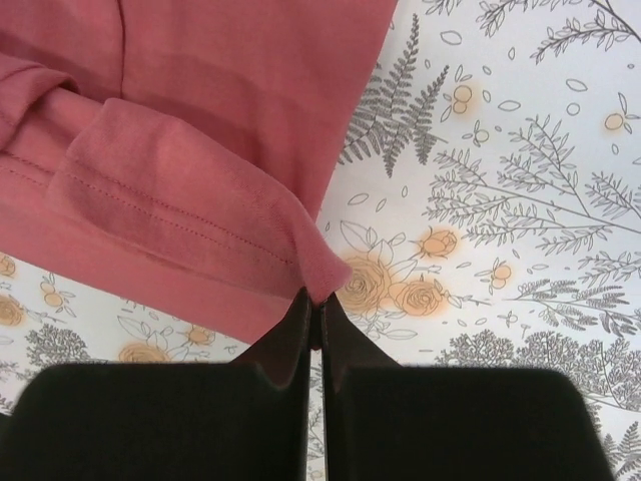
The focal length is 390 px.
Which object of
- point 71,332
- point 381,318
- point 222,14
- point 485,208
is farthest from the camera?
point 71,332

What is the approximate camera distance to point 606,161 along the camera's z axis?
206 mm

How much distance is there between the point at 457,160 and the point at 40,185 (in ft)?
0.654

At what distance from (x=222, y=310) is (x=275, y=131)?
0.312ft

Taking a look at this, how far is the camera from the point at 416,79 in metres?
0.195

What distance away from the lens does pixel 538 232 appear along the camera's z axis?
8.91 inches

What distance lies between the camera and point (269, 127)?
19.9cm

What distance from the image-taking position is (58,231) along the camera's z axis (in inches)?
7.29

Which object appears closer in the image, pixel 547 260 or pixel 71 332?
pixel 547 260

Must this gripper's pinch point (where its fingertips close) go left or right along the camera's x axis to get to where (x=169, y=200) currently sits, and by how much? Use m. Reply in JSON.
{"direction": "left", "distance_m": 0.057}

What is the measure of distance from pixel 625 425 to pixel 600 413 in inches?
0.88

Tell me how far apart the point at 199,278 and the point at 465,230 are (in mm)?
150

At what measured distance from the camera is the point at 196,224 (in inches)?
6.05

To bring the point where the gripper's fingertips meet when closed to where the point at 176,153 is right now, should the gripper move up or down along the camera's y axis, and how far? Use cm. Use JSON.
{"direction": "up", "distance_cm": 5.2}

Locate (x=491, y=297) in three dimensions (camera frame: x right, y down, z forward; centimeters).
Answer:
(10.8, 3.3, 24.7)

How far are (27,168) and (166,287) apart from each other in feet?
0.259

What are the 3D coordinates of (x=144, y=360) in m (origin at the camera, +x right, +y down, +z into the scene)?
(-0.132, 0.086, 0.292)

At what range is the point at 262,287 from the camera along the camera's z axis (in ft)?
0.522

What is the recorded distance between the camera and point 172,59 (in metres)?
0.190

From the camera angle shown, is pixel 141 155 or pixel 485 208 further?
pixel 485 208

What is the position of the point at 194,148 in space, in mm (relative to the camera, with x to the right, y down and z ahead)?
(-46, -35, 143)

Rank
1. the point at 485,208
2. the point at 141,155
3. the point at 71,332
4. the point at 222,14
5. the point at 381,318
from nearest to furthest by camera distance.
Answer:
1. the point at 141,155
2. the point at 222,14
3. the point at 485,208
4. the point at 381,318
5. the point at 71,332

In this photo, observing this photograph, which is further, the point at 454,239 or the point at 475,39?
the point at 454,239

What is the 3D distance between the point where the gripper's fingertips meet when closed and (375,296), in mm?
110

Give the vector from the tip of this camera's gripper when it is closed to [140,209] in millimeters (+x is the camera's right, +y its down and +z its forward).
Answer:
(-70, -33, 6)

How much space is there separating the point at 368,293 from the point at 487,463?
0.735 ft

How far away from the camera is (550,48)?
0.607 feet
